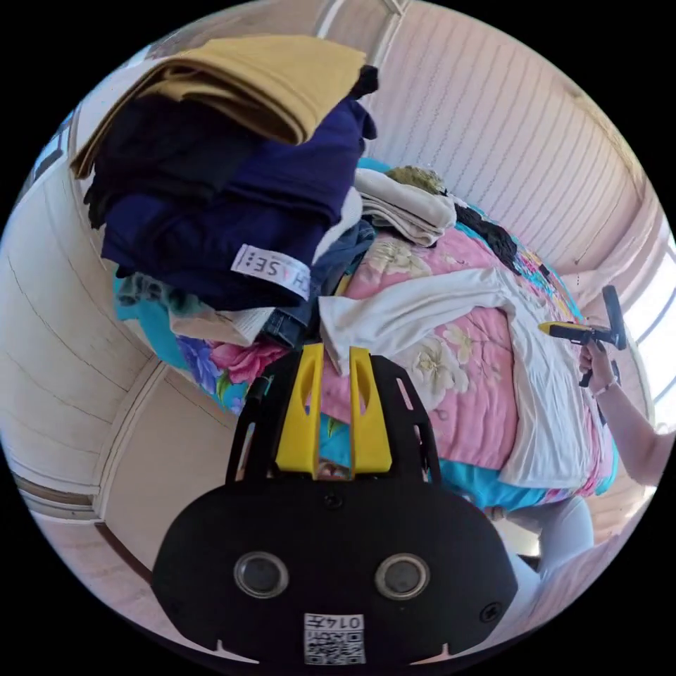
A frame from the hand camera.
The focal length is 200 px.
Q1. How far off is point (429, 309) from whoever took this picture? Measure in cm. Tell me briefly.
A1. Along the camera's viewing axis, point (429, 309) is 34.8cm out.

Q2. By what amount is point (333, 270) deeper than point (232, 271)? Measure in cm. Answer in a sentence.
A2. The offset in depth of point (333, 270) relative to point (232, 271) is 20.7cm.

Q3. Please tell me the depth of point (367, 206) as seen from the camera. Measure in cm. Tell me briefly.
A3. The estimated depth of point (367, 206) from the camera is 47.3cm.

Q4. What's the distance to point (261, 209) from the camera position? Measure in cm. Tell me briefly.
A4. Point (261, 209) lies at roughly 10.9cm from the camera.

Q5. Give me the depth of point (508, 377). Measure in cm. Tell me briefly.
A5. The camera depth at point (508, 377) is 33.3cm.

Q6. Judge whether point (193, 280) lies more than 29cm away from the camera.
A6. No.

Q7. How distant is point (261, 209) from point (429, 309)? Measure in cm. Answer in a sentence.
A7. The vector from point (429, 309) to point (261, 209) has a length of 32.7cm.

